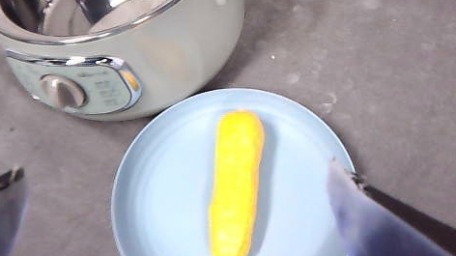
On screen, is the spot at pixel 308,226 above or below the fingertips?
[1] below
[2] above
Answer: 1
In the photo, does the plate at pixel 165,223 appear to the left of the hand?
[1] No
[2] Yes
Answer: 2
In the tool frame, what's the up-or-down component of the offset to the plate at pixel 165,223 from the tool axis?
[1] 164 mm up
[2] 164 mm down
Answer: 2
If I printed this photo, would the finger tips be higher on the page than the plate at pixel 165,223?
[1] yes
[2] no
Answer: 1
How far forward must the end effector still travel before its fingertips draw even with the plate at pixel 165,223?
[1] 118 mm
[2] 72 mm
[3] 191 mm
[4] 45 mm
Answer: 3
